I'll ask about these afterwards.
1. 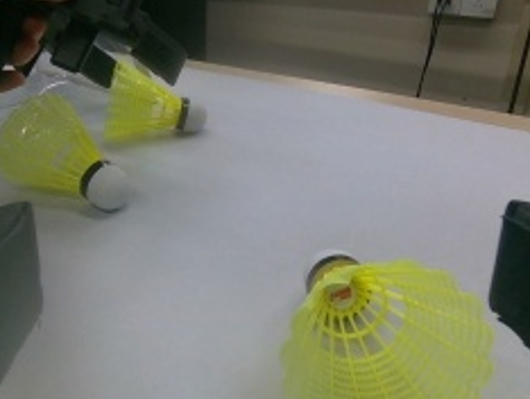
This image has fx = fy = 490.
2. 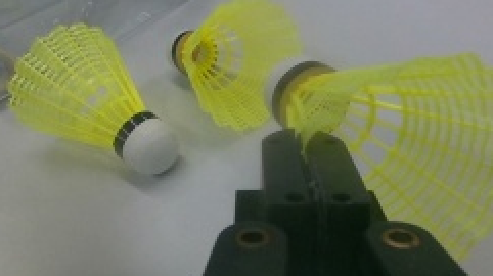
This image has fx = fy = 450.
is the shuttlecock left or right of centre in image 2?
left
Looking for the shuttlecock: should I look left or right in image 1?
left
